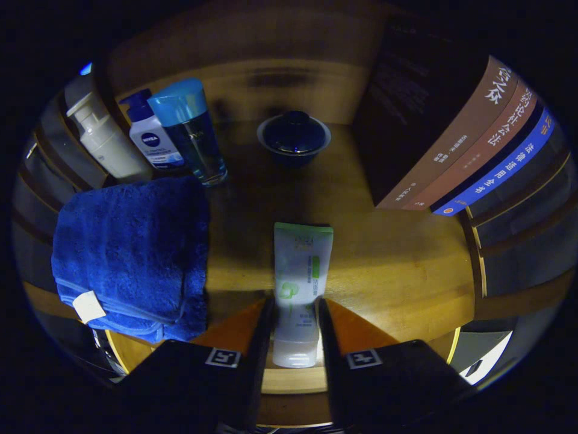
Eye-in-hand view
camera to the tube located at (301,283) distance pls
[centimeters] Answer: roughly 15.9 centimeters
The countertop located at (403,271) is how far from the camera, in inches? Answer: roughly 6.9 inches
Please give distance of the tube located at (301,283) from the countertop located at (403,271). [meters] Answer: roughly 0.112 meters
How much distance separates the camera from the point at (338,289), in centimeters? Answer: roughly 16.8 centimeters
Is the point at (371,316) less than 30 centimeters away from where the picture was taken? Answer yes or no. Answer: yes
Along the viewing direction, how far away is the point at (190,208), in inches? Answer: roughly 6.1 inches
